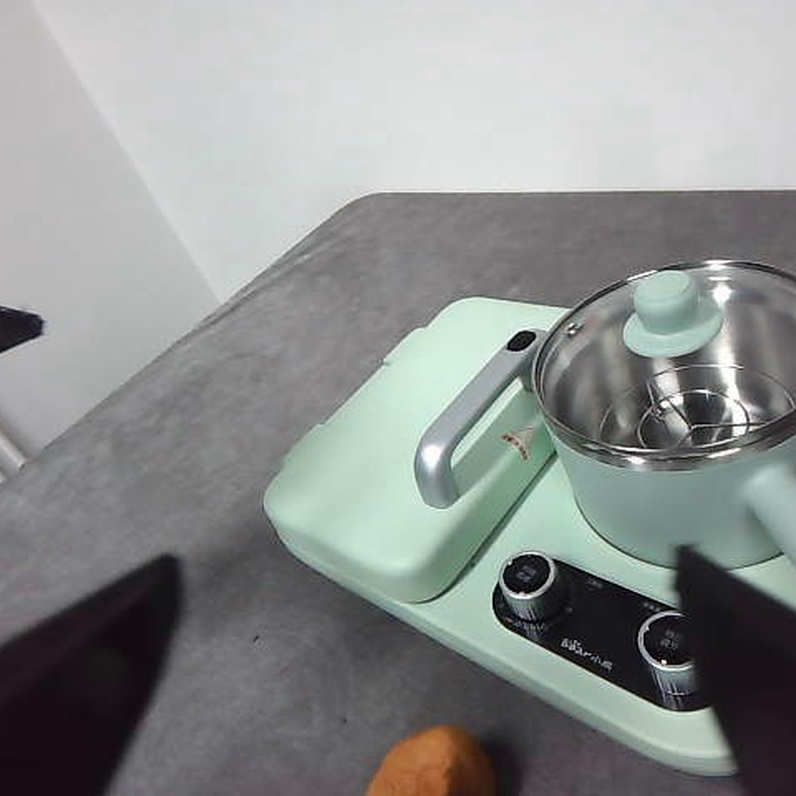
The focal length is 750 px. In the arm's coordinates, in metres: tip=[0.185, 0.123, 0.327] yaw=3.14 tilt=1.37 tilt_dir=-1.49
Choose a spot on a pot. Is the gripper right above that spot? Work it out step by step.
Pot: pixel (690, 385)
Where the gripper would land: below the picture
Error right in the picture ≈ 0.084 m
Error up in the picture ≈ 0.239 m
Picture right, in the arm's axes = (cos(yaw), sin(yaw)) = (cos(3.14), sin(3.14)) = (-1.000, 0.002)
Picture up, in the arm's axes = (-sin(yaw), cos(yaw)) = (-0.002, -1.000)
Move = error right × picture right + error up × picture up = 0.084 × (-1.000, 0.002) + 0.239 × (-0.002, -1.000) = (-0.084, -0.239) m
Target = tip + move = (0.185, 0.123) + (-0.084, -0.239) = (0.101, -0.116) m
Distance to move = √((-0.084)² + (-0.239)²) = 0.253 m
Lined up (within 0.02 m)? 0.253 ≥ 0.02, so no
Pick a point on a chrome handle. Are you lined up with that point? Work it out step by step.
Chrome handle: pixel (433, 465)
Where the gripper would land: below the picture
Error right in the picture ≈ -0.064 m
Error up in the picture ≈ 0.258 m
Picture right, in the arm's axes = (cos(yaw), sin(yaw)) = (cos(3.14), sin(3.14)) = (-1.000, 0.002)
Picture up, in the arm's axes = (-sin(yaw), cos(yaw)) = (-0.002, -1.000)
Move = error right × picture right + error up × picture up = -0.064 × (-1.000, 0.002) + 0.258 × (-0.002, -1.000) = (0.063, -0.258) m
Target = tip + move = (0.185, 0.123) + (0.063, -0.258) = (0.248, -0.135) m
Distance to move = √(0.063² + (-0.258)²) = 0.266 m
Lined up (within 0.02 m)? 0.266 ≥ 0.02, so no
